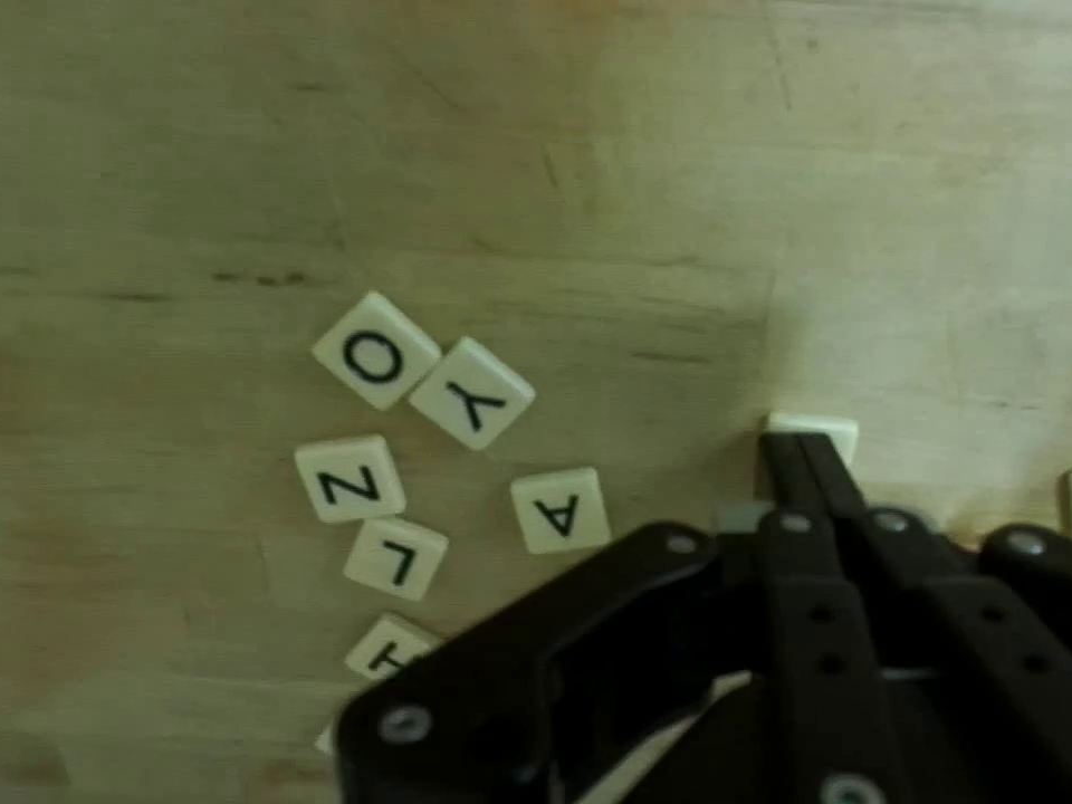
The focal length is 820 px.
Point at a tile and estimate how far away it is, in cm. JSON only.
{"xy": [561, 510], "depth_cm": 17.9}
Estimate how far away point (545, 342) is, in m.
0.16
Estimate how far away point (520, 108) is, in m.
0.14
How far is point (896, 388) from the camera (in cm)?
16.8
